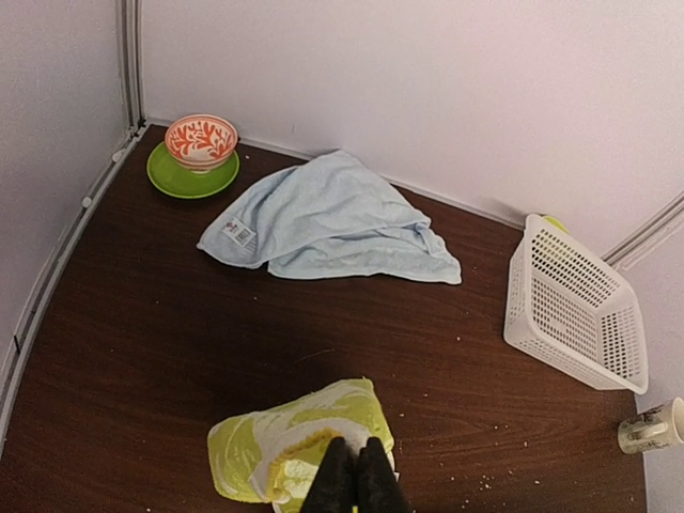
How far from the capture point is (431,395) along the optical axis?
1.545 feet

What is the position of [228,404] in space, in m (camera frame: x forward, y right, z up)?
(0.381, -0.143, -0.160)

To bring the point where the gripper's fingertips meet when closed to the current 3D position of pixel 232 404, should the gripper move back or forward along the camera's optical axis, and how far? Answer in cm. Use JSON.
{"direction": "forward", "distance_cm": 29.0}

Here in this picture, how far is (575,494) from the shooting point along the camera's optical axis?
446 mm

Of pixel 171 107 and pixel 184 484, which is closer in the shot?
pixel 184 484

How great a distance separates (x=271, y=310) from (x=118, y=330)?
204mm

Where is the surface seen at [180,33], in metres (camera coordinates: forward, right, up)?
(0.452, -0.276, 0.376)

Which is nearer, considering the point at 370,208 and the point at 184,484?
the point at 184,484

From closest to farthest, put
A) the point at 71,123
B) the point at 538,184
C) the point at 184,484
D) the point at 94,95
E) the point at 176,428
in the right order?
the point at 184,484 < the point at 176,428 < the point at 71,123 < the point at 94,95 < the point at 538,184

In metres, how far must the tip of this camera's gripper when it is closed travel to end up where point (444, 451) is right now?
0.411

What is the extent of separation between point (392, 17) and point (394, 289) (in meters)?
0.412

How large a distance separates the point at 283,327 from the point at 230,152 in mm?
269

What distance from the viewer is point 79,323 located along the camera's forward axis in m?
0.359

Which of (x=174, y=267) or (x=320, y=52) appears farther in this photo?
(x=320, y=52)

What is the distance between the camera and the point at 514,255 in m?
0.645

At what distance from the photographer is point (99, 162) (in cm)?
50.0

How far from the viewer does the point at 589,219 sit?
2.424 ft

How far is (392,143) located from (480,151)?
0.550 feet

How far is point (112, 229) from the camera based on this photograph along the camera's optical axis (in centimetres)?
43.8

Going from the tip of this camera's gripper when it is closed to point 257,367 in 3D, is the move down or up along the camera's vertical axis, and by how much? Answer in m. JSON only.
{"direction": "down", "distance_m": 0.069}

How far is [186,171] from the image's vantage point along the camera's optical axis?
1.713 ft

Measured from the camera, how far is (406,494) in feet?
1.267

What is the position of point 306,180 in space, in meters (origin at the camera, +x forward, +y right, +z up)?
(0.537, -0.069, 0.133)

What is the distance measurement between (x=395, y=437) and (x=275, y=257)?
0.929ft

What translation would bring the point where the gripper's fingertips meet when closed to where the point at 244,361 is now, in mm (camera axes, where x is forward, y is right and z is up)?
(322, -131, -63)

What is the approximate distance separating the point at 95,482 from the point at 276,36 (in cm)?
64.2

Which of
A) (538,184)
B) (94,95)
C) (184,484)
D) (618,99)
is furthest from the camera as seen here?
(538,184)
